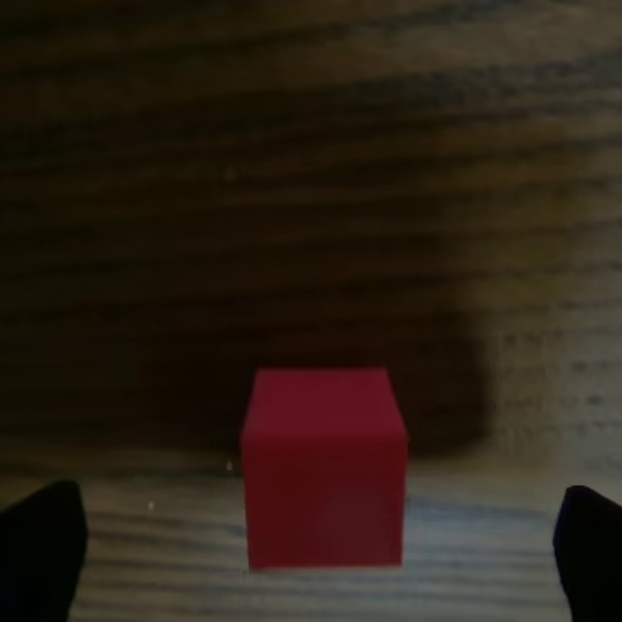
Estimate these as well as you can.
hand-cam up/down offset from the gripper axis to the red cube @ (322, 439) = 2 cm up
